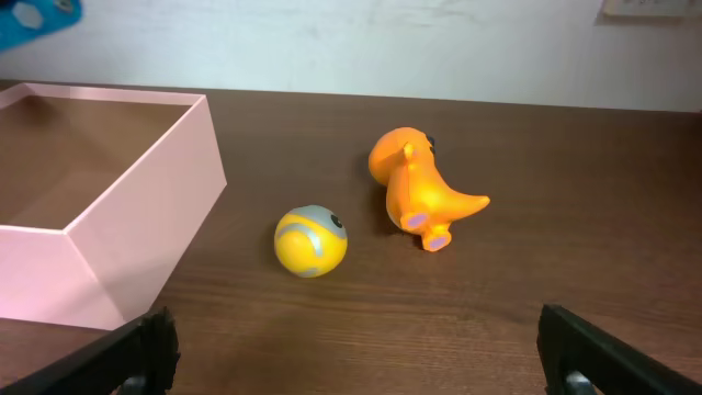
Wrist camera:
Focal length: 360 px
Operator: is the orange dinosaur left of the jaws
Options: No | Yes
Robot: No
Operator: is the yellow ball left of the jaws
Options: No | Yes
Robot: Yes
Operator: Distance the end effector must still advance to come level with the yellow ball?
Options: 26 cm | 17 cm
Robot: 17 cm
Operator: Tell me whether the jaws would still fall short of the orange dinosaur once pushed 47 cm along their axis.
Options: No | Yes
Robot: No
